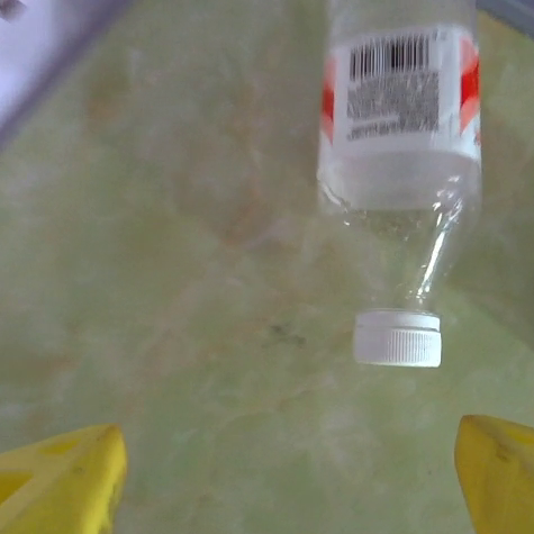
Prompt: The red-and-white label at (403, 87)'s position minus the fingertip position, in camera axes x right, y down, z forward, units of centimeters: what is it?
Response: (4.0, -10.0, 5.7)

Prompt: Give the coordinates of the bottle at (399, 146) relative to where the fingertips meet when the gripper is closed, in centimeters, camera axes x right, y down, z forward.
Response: (3.8, -7.8, 5.4)

